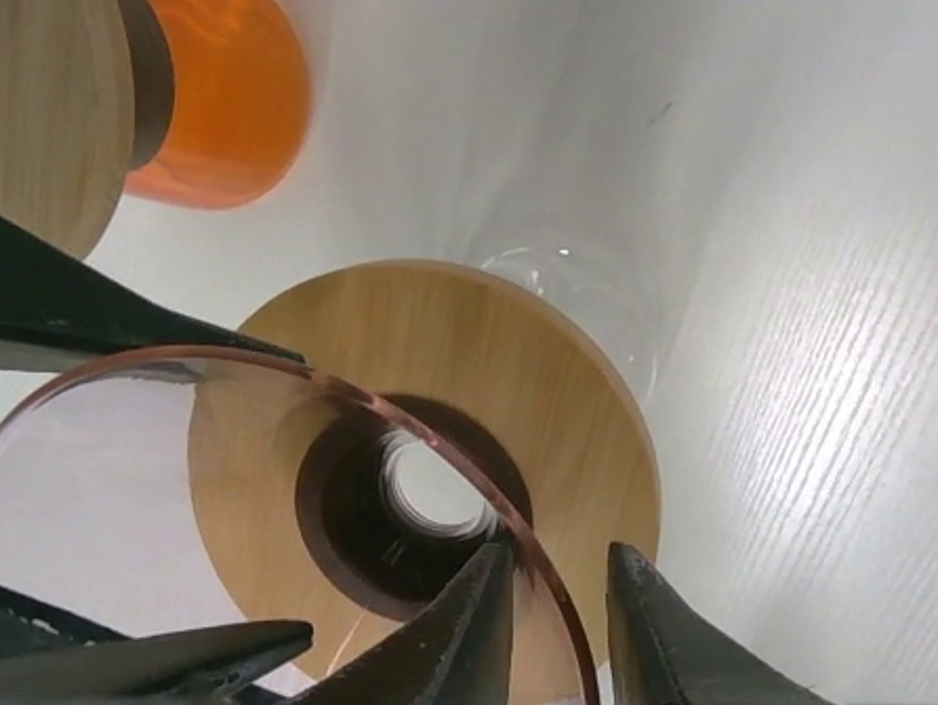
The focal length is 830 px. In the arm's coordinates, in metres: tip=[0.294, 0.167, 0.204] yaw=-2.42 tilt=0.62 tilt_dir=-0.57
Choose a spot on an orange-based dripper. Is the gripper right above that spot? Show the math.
Orange-based dripper: pixel (240, 64)
Going straight down, the gripper lands at: (596, 485)
Offset right in the picture ≈ -0.139 m
Offset up in the picture ≈ 0.110 m
Picture right, in the arm's axes = (cos(yaw), sin(yaw)) = (cos(-2.42), sin(-2.42)) = (-0.751, -0.661)
Picture up, in the arm's axes = (-sin(yaw), cos(yaw)) = (0.661, -0.751)
Move = offset right × picture right + offset up × picture up = -0.139 × (-0.751, -0.661) + 0.110 × (0.661, -0.751) = (0.177, 0.009) m
New position = tip + move = (0.294, 0.167) + (0.177, 0.009) = (0.471, 0.176) m
Length of the move = √(0.177² + 0.009²) = 0.177 m
Lined up (within 0.02 m)? 0.177 ≥ 0.02, so no
